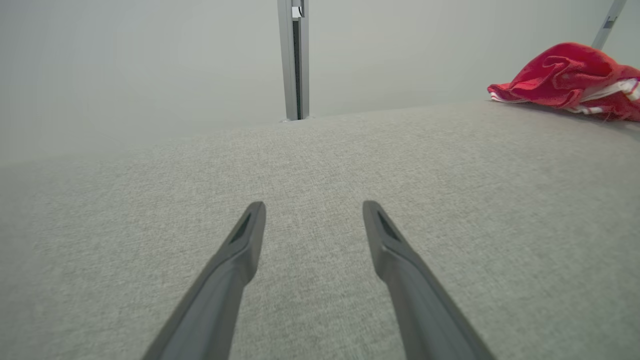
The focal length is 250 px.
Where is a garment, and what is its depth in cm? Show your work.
Position in the image: (565, 75)
Edges: (562, 109), (573, 42)
Size in the image = √((573 − 562)² + (109 − 42)²) = 68 px
Physical size ≈ 8.9 cm
Distance = focal length × physical size / size in the image = 250 × 8.9 / 68 = 32.7 cm
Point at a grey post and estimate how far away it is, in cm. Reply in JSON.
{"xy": [294, 60], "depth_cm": 59.7}
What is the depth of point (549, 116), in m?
0.33
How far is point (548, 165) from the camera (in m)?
0.22
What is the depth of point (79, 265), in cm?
13.8
